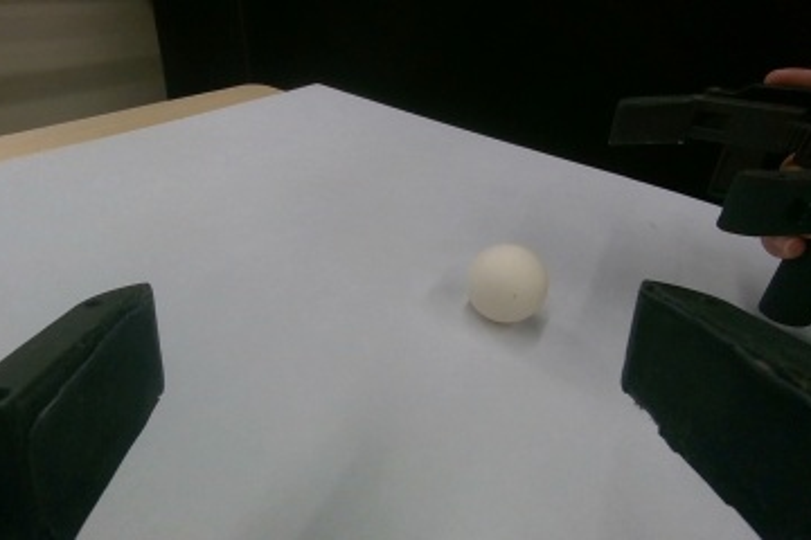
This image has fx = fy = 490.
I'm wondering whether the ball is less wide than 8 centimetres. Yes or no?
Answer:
Yes.
